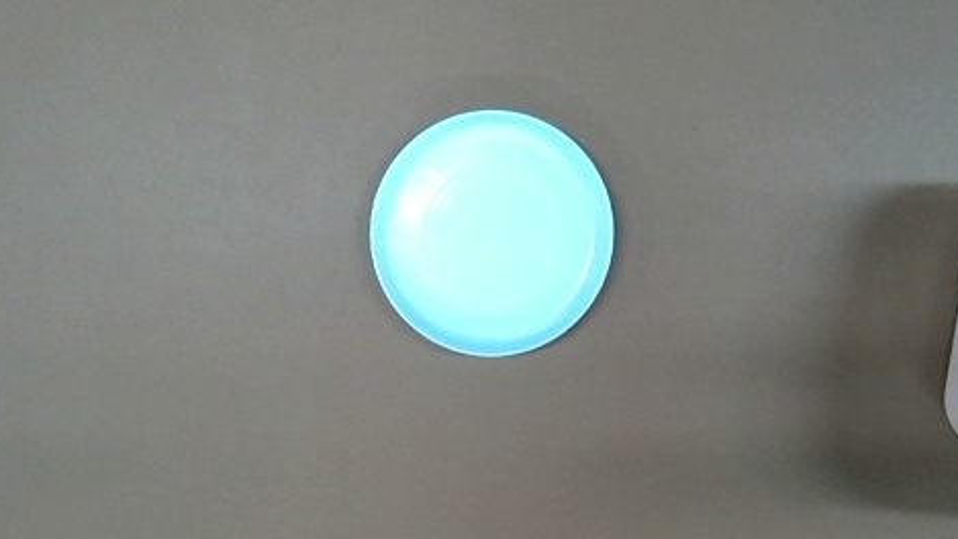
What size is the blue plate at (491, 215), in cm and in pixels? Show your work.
Actual span ≈ 18.5 cm
Edges: (492, 111), (492, 356)
Span in the image = 356 − 111 = 245 px
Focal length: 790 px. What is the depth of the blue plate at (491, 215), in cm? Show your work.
Distance = focal length × actual span / span in the image = 790 × 18.5 / 245 = 59.7 cm
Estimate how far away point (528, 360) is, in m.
0.632
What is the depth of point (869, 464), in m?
0.630
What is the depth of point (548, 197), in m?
0.605
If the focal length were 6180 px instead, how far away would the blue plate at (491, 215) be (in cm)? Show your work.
Distance = focal length × actual span / span in the image = 6180 × 18.5 / 245 = 466.7 cm
